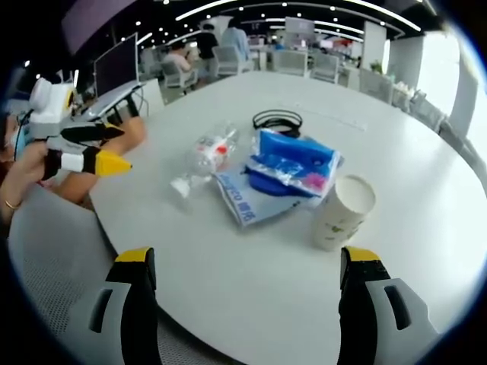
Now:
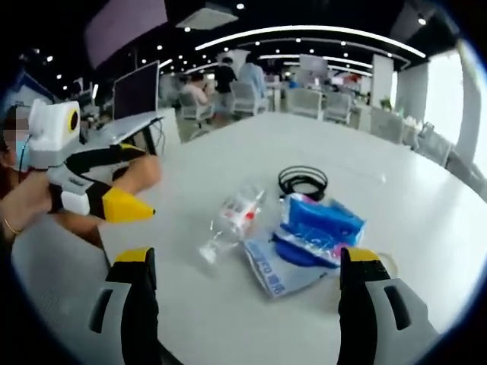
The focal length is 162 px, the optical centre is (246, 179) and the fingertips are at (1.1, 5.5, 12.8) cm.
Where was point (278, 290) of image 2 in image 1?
[249, 217]
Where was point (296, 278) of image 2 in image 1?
[268, 207]
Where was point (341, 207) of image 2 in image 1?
[314, 141]
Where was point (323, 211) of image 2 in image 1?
[294, 141]
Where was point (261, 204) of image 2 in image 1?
[234, 142]
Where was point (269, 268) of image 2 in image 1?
[239, 196]
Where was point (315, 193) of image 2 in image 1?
[289, 131]
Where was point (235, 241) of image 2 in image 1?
[207, 174]
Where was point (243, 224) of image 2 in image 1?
[214, 157]
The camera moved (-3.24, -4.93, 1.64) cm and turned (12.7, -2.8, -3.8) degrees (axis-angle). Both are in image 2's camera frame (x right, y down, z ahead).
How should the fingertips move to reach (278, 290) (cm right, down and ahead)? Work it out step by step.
Match in image 1: (249, 217)
Lens distortion: too large to triangulate
Depth by eye ≈ 16.6 cm
Right of the camera ≈ 4.1 cm
Down from the camera ≈ 13.9 cm
Offset = (right, down, depth) - fingertips = (4.1, 13.9, 16.6) - (1.1, 5.5, 12.8) = (3.0, 8.4, 3.8) cm
Would the fingertips close on that exact spot? no
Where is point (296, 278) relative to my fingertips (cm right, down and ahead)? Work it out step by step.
Match in image 1: (268, 207)
Lens distortion: too large to triangulate
Depth by eye ≈ 18.4 cm
Right of the camera ≈ 6.8 cm
Down from the camera ≈ 13.6 cm
Offset = (right, down, depth) - fingertips = (6.8, 13.6, 18.4) - (1.1, 5.5, 12.8) = (5.7, 8.1, 5.6) cm
Would the fingertips close on that exact spot? no
